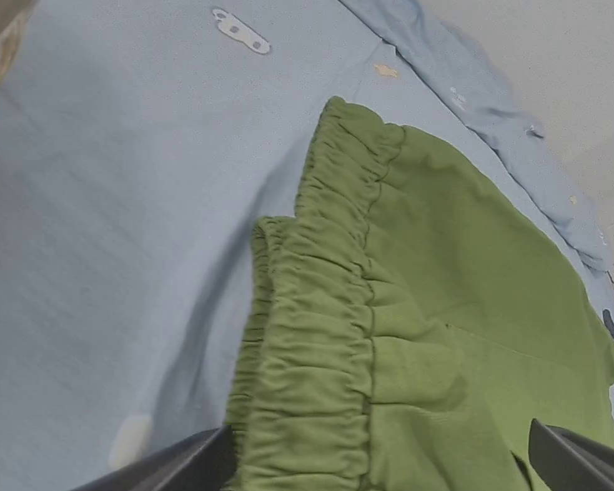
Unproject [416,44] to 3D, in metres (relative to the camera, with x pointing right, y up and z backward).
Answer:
(0.150, 0.306, -0.426)

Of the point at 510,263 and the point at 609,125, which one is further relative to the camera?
the point at 609,125

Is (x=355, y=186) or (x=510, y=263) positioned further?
(x=510, y=263)

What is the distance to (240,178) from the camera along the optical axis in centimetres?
14.2

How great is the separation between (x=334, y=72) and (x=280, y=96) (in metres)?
0.090

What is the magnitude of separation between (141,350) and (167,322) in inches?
0.46

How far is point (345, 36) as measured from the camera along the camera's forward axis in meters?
0.324

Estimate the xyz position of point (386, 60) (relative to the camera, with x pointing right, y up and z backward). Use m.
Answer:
(0.089, 0.229, -0.362)

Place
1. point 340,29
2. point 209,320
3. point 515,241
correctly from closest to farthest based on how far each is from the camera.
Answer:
point 209,320, point 515,241, point 340,29

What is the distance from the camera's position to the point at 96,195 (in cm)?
10.3

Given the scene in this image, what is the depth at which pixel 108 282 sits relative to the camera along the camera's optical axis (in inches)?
3.63

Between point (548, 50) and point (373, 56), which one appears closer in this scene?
point (373, 56)

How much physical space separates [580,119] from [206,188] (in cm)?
183.2

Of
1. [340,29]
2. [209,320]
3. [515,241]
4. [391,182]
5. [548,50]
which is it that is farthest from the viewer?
[548,50]

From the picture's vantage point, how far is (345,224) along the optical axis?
10.6cm

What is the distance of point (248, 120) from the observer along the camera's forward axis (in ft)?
0.541

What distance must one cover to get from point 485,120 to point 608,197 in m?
1.166

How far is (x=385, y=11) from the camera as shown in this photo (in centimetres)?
41.6

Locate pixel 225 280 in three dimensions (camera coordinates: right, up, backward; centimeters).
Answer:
(-2.9, -1.2, -11.5)

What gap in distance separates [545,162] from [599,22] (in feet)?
3.796

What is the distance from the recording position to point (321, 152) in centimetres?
11.0

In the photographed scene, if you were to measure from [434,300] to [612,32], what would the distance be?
5.705 feet

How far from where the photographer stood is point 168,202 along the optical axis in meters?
0.117
